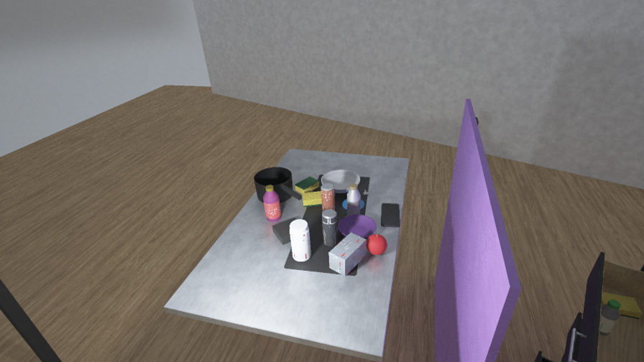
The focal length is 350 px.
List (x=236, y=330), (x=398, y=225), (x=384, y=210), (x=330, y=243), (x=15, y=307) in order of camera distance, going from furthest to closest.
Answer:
(x=236, y=330), (x=15, y=307), (x=384, y=210), (x=398, y=225), (x=330, y=243)

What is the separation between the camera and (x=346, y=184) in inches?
63.92

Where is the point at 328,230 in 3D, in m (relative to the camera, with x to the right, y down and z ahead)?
(0.022, 0.178, 1.226)

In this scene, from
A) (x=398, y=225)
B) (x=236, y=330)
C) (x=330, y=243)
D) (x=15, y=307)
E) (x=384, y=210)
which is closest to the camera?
(x=330, y=243)

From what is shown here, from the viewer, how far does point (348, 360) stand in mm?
1780

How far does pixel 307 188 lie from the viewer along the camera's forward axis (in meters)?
1.56

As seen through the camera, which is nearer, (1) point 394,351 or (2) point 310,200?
(2) point 310,200

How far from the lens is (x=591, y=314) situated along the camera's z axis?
3.581 feet

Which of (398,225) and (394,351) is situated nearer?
(398,225)

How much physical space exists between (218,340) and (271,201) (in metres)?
1.05

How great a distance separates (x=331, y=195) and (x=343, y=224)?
0.12m

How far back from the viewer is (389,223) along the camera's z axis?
135.0cm

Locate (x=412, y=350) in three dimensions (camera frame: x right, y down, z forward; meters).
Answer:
(0.477, 0.888, 1.811)

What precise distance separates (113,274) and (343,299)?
79.66 inches

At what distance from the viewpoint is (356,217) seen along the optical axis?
1.37 m

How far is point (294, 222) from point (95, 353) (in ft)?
5.14

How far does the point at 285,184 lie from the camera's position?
4.906ft

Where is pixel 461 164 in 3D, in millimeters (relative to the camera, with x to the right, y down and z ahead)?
(613, -74, 1512)

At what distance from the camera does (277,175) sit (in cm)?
163.1

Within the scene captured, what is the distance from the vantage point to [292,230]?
1139mm

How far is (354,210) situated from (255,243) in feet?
1.32

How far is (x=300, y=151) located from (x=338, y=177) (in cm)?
38.9

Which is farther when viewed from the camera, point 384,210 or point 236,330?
point 236,330
